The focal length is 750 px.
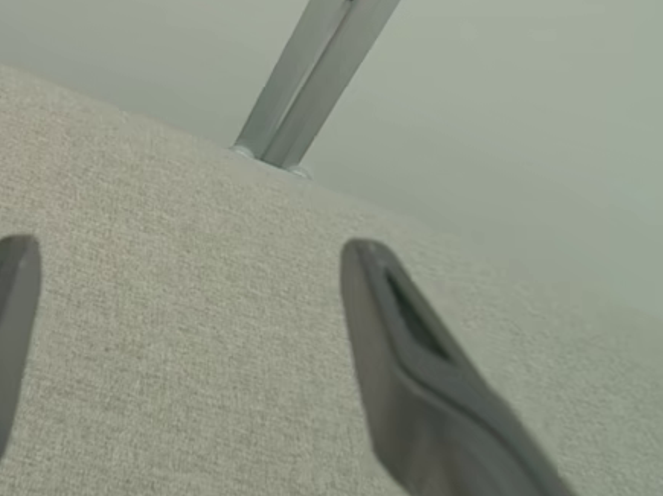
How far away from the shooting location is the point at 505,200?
887 millimetres

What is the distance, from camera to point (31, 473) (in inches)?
8.39

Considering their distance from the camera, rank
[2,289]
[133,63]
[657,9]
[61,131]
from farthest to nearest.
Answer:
[657,9], [133,63], [61,131], [2,289]

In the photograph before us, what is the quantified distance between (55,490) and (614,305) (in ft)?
1.534

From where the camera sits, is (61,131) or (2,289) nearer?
(2,289)

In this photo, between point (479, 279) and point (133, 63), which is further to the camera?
point (133, 63)

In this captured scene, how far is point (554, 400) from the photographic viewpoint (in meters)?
0.402

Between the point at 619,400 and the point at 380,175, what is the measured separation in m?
0.441

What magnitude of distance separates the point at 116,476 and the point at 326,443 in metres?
0.088

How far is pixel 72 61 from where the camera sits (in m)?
0.686

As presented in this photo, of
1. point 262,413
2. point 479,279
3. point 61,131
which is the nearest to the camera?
point 262,413

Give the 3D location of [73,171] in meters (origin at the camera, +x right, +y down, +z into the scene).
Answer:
(-0.123, -0.038, 0.344)

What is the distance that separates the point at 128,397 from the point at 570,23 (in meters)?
0.657

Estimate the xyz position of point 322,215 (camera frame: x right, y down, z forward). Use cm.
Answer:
(-0.6, -2.0, 45.5)

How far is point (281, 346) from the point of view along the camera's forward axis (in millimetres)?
319

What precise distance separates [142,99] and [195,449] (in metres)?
0.539

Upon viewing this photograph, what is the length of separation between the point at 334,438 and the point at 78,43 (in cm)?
52.8

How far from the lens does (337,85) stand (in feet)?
2.505

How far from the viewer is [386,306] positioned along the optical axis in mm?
94

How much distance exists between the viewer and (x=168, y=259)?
32.5 centimetres

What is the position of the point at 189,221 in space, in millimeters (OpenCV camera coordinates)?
(-69, -13, 360)

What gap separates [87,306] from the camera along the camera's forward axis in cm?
27.6

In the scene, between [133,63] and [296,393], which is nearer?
[296,393]
